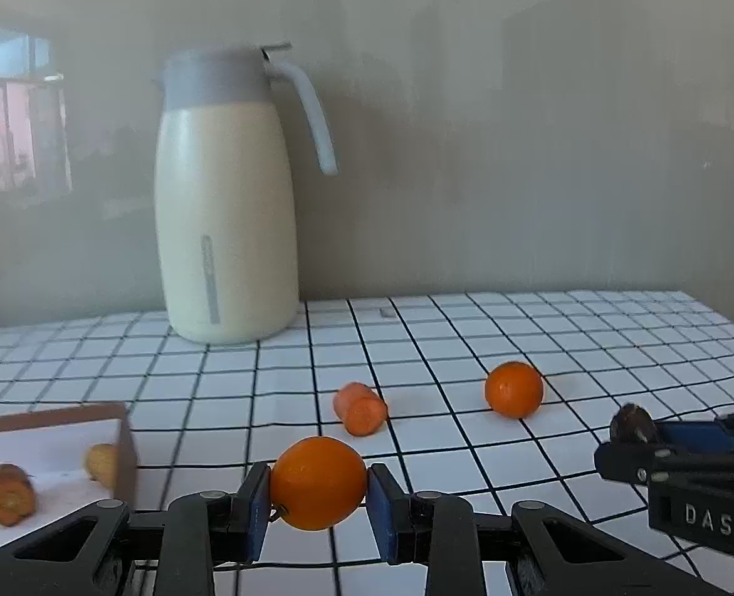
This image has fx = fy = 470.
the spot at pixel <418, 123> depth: 0.512 m.
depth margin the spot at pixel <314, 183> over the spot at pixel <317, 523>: 0.383 m.
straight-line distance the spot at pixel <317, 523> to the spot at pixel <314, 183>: 0.433 m.
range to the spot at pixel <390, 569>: 0.199 m.
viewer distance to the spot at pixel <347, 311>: 0.512 m.
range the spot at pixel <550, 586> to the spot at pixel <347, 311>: 0.455 m.
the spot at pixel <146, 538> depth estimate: 0.080 m.
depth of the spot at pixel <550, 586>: 0.060 m.
